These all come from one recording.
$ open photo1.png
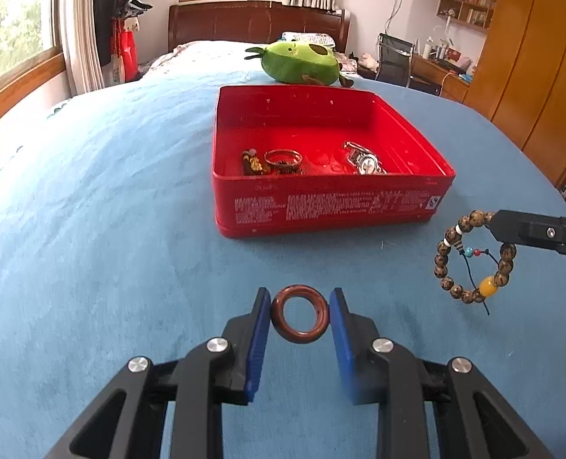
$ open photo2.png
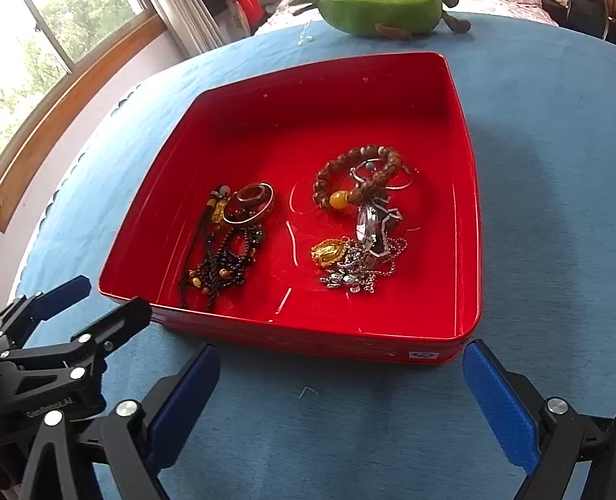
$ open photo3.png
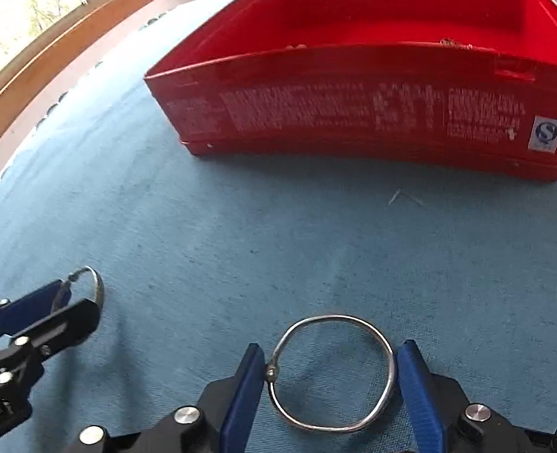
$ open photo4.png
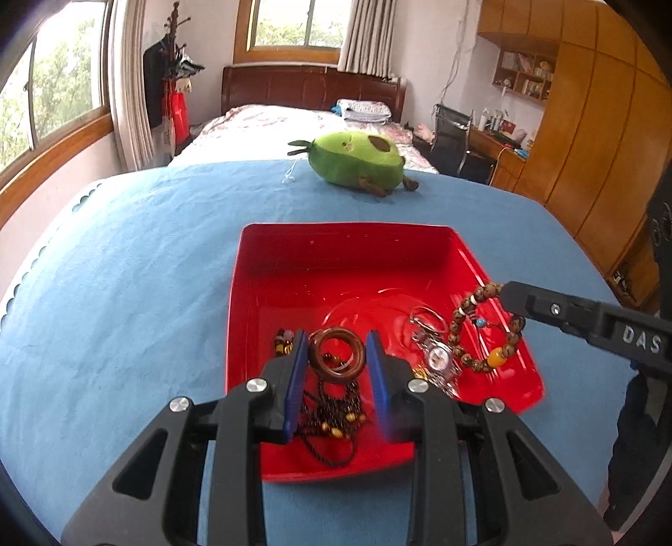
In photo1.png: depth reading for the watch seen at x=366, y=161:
31.6 cm
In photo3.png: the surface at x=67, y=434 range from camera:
13.8 cm
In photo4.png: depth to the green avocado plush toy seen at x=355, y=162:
41.3 cm
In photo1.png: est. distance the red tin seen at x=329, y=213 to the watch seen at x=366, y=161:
12.2 cm
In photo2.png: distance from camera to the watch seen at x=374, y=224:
18.9 cm
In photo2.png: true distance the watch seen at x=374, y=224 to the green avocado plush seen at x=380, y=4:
33.4 cm
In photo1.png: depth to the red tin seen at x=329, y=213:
23.9 cm
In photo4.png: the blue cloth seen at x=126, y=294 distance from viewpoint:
24.1 cm
